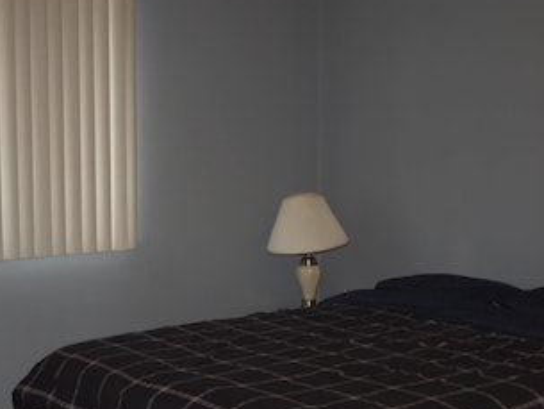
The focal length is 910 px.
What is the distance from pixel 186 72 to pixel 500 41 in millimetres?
1560

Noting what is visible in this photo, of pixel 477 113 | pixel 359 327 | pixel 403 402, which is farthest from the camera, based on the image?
pixel 477 113

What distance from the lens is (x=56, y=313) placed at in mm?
4329

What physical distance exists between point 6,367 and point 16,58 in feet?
4.66

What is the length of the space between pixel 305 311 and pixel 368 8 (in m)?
1.83

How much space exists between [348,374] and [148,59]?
217cm

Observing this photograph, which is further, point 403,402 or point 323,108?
point 323,108

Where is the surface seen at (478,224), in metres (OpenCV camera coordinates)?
(1.02, 0.10, 4.53)

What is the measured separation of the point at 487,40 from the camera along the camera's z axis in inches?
176

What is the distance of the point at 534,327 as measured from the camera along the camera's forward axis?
362cm

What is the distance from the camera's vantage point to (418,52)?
4.79 meters

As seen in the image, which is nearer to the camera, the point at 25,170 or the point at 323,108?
the point at 25,170

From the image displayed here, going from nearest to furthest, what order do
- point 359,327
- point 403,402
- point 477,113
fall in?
point 403,402
point 359,327
point 477,113

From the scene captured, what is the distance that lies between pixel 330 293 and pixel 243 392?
2.51 m

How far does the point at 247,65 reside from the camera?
497 cm

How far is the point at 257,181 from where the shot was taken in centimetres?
506

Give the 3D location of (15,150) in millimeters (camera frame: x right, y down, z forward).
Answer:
(-1167, -242, 4122)

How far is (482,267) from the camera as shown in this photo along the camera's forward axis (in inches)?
178

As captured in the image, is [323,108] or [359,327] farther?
[323,108]

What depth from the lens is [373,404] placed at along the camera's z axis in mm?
2717

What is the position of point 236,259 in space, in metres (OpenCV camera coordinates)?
(-0.20, 0.31, 5.00)

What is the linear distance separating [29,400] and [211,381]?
32.9 inches

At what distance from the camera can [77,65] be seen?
429 centimetres
